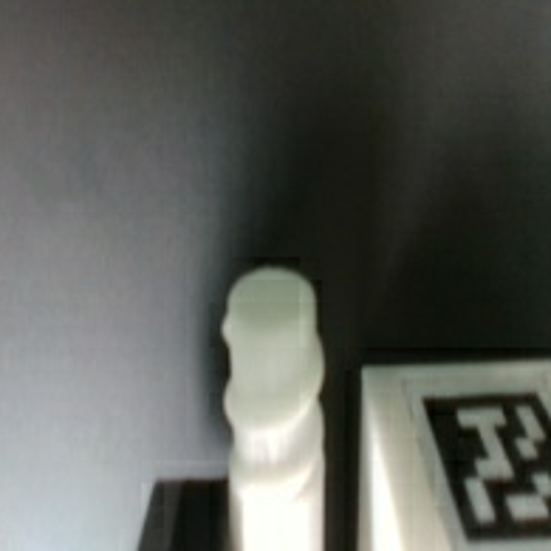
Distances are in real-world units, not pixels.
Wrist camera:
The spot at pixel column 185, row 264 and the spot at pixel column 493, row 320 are 5.5cm apart.
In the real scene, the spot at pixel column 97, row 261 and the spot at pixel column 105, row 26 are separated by 2.3cm, point to point.
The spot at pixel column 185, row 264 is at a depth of 7.8cm.
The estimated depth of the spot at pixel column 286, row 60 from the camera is 7.0cm.
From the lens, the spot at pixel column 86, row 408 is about 8.6cm away.
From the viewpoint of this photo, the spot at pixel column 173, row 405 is 8.5cm away.
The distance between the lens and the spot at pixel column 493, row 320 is 7.9cm.
